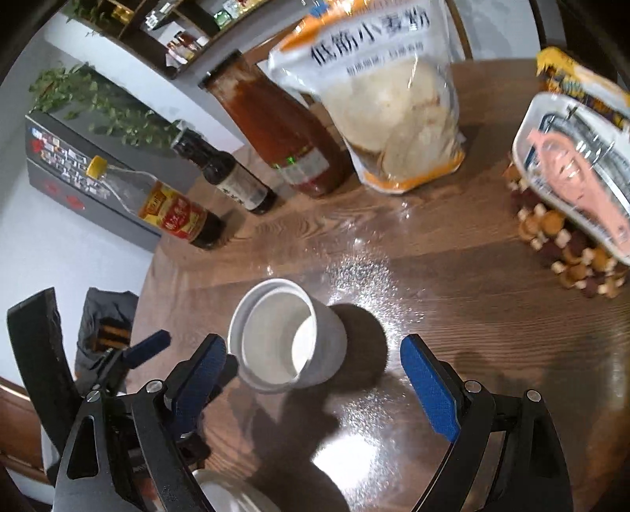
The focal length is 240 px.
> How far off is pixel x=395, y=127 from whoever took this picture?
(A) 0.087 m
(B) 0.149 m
B
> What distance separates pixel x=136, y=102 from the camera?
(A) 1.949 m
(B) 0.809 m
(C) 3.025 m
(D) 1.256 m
B
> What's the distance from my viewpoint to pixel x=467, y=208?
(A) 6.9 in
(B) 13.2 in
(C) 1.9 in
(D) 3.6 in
A
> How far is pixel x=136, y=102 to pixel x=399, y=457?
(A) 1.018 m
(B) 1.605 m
B
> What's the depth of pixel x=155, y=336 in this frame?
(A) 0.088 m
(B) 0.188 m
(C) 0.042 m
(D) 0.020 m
B
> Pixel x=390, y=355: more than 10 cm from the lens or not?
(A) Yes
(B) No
A
